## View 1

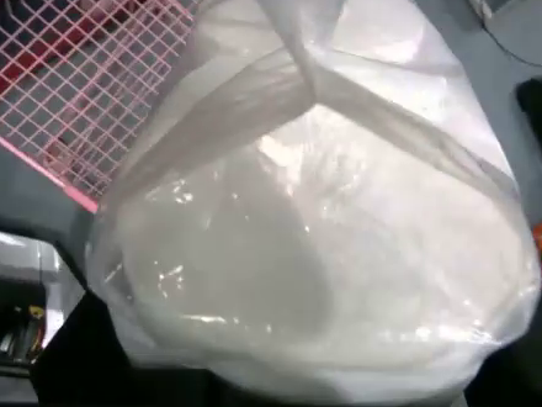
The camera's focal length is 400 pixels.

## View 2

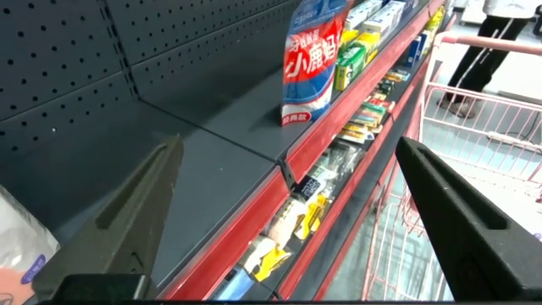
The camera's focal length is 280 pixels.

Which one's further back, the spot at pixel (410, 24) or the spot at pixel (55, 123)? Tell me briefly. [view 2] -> The spot at pixel (410, 24), I'd say.
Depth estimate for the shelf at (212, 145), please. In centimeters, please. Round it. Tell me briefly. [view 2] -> 38 cm from the camera.
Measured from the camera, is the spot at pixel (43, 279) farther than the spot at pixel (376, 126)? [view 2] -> No
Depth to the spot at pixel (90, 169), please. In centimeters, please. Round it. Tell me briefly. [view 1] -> I'd estimate 106 cm.
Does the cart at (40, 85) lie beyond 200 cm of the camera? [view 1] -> No
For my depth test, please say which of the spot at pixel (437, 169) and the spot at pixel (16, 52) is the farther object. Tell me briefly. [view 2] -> The spot at pixel (16, 52), I'd say.
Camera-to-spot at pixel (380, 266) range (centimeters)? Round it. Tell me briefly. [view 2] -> That's 115 cm.
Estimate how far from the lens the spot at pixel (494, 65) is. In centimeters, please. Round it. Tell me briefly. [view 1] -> Around 144 cm.
